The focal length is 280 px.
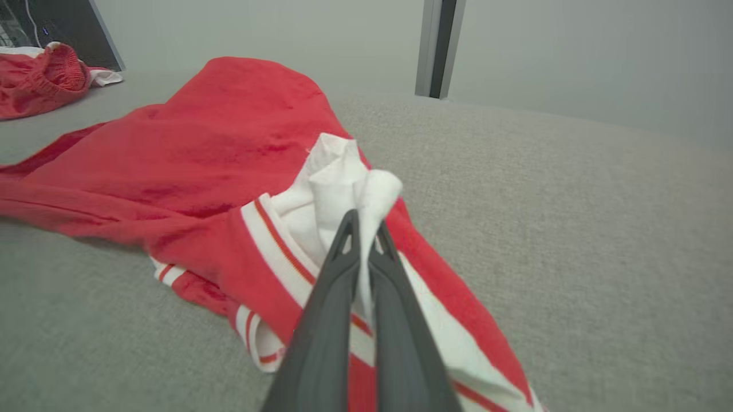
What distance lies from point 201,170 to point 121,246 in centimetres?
7.0

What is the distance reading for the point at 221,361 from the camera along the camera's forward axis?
131 millimetres

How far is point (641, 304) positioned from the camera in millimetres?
142

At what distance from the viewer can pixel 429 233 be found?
6.99 inches

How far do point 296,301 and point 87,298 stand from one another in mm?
134

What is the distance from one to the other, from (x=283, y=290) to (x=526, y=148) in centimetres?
24.3

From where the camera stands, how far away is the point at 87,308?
151mm

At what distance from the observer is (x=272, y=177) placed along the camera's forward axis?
181mm

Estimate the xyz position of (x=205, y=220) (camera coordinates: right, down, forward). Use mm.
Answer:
(-89, 10, 156)

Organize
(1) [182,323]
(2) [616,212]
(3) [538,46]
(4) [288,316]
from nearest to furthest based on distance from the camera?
(4) [288,316], (1) [182,323], (2) [616,212], (3) [538,46]

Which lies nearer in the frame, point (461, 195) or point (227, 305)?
point (227, 305)

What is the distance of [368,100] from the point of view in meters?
0.35

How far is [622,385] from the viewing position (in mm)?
116

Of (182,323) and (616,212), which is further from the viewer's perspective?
(616,212)

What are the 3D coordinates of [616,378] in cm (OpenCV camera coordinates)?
(11.2, 7.9, 11.8)

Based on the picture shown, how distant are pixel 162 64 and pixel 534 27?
100.3 centimetres

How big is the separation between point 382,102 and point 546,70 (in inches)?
16.74

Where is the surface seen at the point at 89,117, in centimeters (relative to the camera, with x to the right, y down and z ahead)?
(-32.6, -10.1, 32.1)

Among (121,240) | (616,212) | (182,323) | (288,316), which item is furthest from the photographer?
(616,212)

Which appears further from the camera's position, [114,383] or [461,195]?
[461,195]

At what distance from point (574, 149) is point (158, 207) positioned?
0.34 metres

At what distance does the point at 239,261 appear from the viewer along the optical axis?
13.8cm

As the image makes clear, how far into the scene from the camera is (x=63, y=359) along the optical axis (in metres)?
0.13
